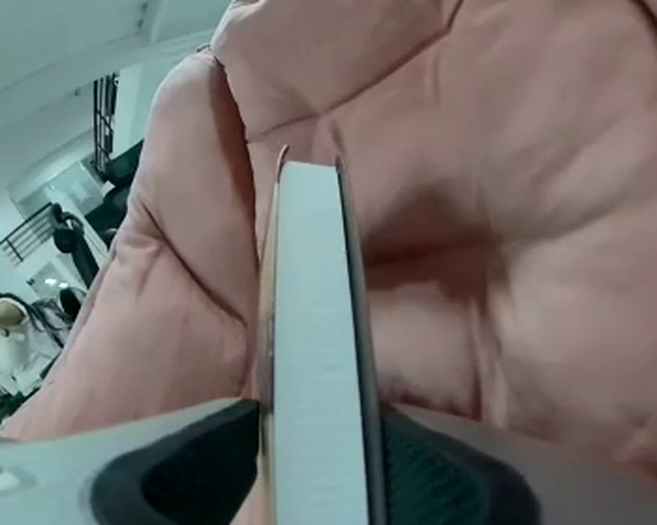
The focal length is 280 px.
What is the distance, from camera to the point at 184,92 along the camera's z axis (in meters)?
0.293

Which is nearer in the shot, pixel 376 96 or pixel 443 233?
pixel 443 233

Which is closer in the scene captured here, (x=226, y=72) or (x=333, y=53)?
(x=333, y=53)

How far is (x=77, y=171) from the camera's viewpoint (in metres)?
4.069

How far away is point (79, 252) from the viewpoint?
101.3cm

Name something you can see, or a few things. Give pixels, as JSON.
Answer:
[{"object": "book", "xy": [320, 404]}]

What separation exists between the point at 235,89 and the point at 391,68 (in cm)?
18.1

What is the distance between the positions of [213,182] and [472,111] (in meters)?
0.250

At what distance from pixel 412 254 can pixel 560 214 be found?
3.40 inches

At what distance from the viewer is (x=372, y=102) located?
0.610ft

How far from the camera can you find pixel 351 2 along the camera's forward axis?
0.495 ft

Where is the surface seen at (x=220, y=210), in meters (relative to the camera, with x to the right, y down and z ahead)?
(-0.113, -0.055, 0.282)

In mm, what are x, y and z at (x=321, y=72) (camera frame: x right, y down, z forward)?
(-4, -149, 197)

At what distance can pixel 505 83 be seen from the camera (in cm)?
11.3

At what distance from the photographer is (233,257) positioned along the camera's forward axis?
0.283m

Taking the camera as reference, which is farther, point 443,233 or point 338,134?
point 338,134

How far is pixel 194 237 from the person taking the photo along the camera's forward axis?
0.281 meters

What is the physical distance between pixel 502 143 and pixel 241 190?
0.245 meters
